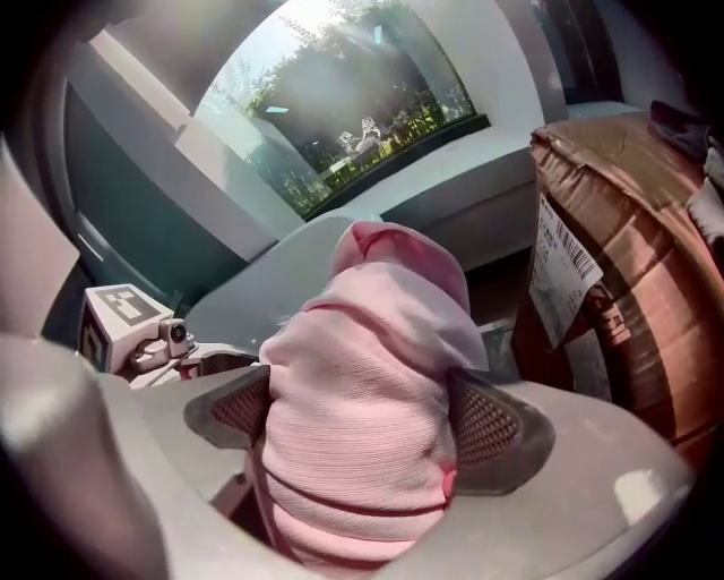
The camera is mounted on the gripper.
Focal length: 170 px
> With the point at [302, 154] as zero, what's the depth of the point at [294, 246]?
-12.7 cm, approximately.
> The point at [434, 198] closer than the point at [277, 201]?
Yep.
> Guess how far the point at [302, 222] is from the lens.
Roughly 64.9 cm.
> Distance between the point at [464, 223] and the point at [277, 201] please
Looks like 63.7 cm.
